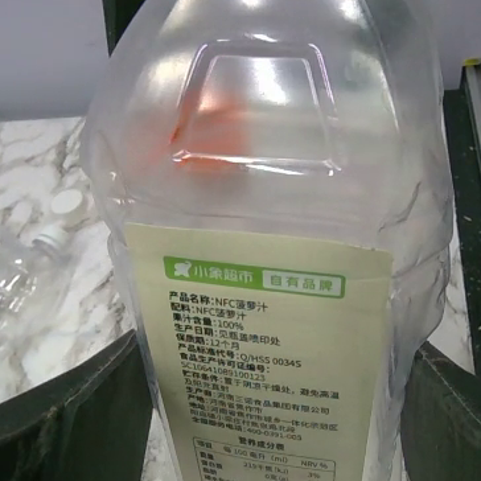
Measured against the white cap located at (68, 205), the green strip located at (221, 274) falls to the right in the image.
The depth of the green strip relative to the white cap located at (68, 205), from the camera's perspective: closer.
